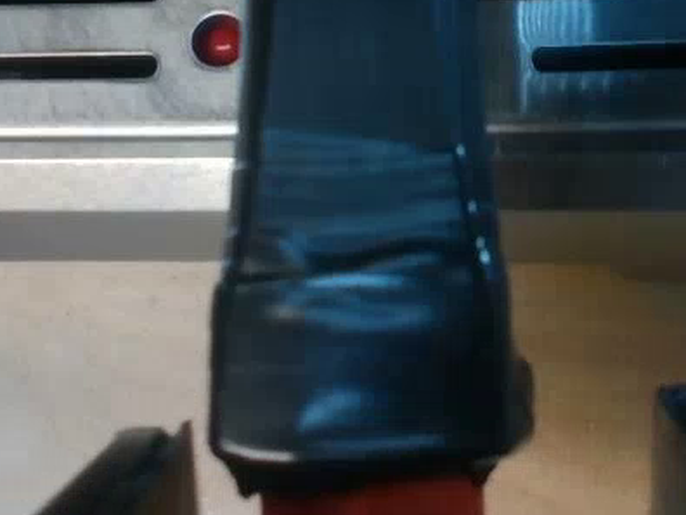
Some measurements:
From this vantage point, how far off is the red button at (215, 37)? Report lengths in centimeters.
21 centimeters.

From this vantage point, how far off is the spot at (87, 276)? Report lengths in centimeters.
27 centimeters.

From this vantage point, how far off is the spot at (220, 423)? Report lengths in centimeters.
9 centimeters.

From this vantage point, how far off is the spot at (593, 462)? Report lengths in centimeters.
24 centimeters.

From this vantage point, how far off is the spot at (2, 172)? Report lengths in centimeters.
21 centimeters.

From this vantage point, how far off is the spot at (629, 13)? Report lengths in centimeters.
19 centimeters.

